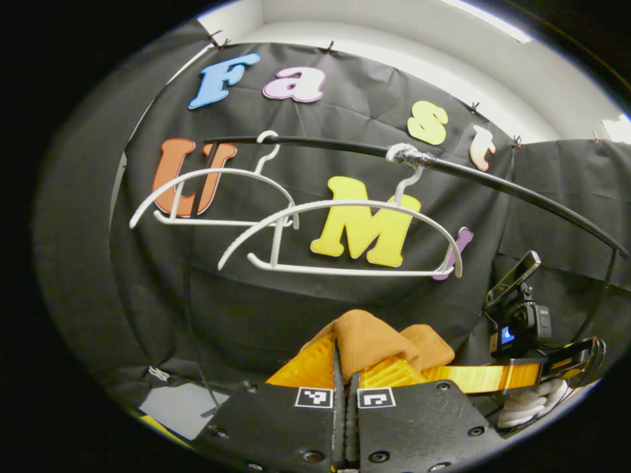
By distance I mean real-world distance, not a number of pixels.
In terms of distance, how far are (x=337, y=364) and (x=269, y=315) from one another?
668mm

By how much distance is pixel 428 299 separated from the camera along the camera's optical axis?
0.711 m

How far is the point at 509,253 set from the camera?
586 millimetres

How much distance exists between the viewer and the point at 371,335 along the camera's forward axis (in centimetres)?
10.8

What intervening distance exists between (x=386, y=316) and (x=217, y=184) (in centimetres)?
81.3

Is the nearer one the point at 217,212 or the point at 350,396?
the point at 350,396

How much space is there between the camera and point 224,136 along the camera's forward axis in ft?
1.877

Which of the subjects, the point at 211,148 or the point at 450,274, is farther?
the point at 450,274

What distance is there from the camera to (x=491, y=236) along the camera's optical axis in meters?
0.623

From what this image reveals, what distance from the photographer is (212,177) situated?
0.586 metres

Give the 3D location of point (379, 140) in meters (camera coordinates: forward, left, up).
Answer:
(0.626, -0.206, 0.377)

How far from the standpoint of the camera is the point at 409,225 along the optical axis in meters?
0.684

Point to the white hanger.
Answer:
[337, 240]

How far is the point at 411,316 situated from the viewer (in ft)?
2.393

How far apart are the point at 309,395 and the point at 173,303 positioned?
0.867 m

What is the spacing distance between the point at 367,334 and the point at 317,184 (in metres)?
0.587

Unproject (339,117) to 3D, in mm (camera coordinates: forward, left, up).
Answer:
(602, -64, 454)
